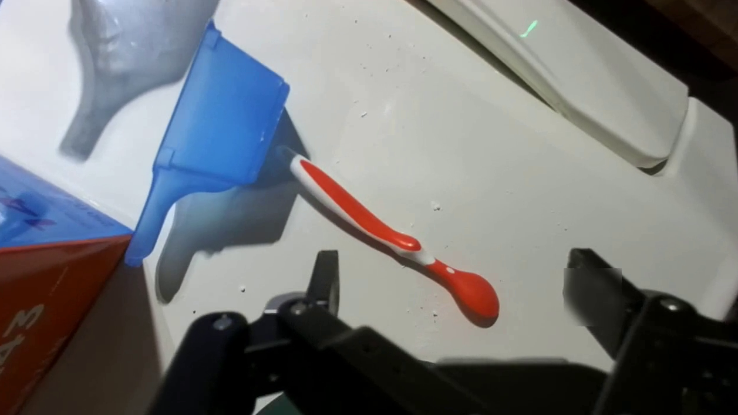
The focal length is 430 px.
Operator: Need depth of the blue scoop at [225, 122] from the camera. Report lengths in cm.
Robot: 21.6 cm
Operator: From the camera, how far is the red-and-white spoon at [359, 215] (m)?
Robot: 0.263 m
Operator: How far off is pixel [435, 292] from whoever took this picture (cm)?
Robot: 27.5 cm
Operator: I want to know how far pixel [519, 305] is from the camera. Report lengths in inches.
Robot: 11.0 in
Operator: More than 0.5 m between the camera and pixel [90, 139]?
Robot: No
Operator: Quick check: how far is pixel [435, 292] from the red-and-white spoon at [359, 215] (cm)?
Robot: 7.1 cm
